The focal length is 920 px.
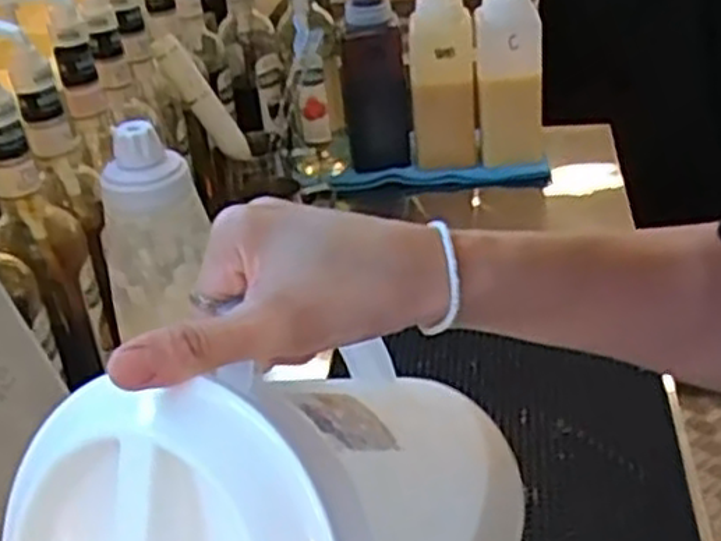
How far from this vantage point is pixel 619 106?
2149 millimetres

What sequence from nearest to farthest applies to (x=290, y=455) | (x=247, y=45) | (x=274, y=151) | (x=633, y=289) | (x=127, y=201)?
(x=290, y=455) < (x=633, y=289) < (x=127, y=201) < (x=274, y=151) < (x=247, y=45)

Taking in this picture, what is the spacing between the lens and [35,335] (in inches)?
25.69

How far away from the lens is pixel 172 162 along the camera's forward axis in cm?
69.0

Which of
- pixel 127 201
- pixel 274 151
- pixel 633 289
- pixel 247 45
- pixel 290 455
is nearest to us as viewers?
pixel 290 455

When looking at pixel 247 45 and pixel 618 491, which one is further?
pixel 247 45

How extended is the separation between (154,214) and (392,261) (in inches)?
15.15

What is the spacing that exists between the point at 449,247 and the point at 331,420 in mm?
83

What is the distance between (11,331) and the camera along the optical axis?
621mm

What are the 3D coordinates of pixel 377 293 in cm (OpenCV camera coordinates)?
(0.6, 0.9, 33.8)

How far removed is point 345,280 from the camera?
0.334 m

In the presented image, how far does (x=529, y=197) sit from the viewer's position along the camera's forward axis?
1155 mm

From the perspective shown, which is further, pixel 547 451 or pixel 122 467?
pixel 547 451

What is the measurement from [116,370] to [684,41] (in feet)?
6.764

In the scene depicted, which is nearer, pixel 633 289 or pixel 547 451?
pixel 633 289

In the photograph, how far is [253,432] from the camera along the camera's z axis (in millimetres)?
318

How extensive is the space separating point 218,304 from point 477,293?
0.101m

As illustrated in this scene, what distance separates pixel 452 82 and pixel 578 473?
0.572 m

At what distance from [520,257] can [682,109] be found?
1.950m

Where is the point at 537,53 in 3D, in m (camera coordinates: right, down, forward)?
(0.210, -0.257, 1.097)

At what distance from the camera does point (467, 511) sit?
0.421m

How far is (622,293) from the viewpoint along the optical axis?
1.259 feet

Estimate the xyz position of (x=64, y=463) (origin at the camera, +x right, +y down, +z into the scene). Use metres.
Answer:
(-0.111, 0.073, 0.341)
